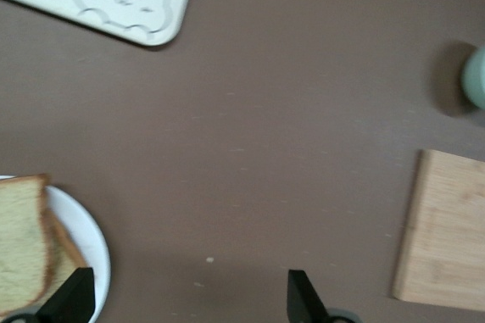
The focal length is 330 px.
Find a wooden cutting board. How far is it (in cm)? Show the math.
Pixel: (440, 271)
Endpoints: (438, 305), (457, 156)
Span in the image = √((457 - 438)² + (305 - 156)²) = 150 px
Physical span ≈ 23.8 cm
Depth = focal length × physical span / span in the image = 330 × 23.8 / 150 = 52.4 cm
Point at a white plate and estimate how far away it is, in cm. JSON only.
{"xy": [73, 215], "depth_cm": 38.2}
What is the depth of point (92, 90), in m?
0.41
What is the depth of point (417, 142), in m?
0.51
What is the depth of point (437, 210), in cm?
50.6
